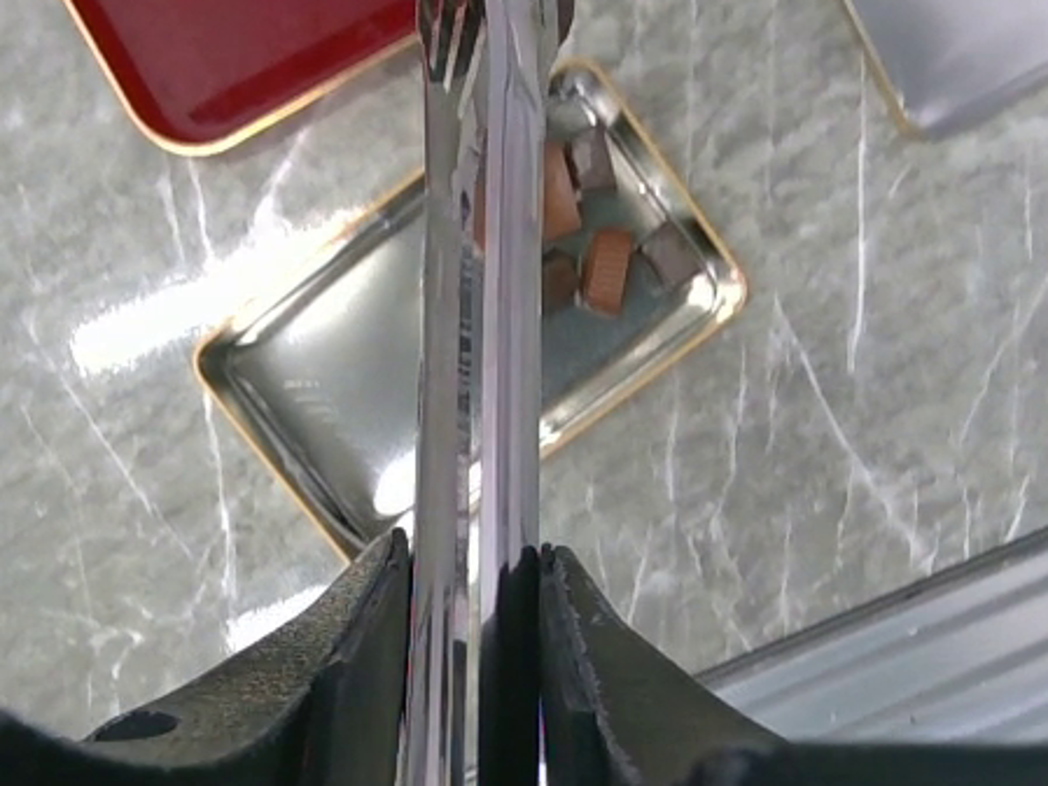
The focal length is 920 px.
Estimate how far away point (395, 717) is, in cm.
12.6
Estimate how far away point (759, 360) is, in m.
0.404
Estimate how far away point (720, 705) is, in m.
0.083
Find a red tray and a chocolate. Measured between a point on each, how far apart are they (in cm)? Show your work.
Red tray: pixel (215, 26), depth ~ 37.1 cm
Chocolate: pixel (608, 257), depth ~ 37.0 cm
Gap in the image plane ~ 18.6 cm
Depth gap = 37.1 - 37.0 = 0.1 cm
Straight-line distance = sqrt(gap in the image plane**2 + depth gap**2) = sqrt(18.6**2 + 0.1**2) = 18.6 cm
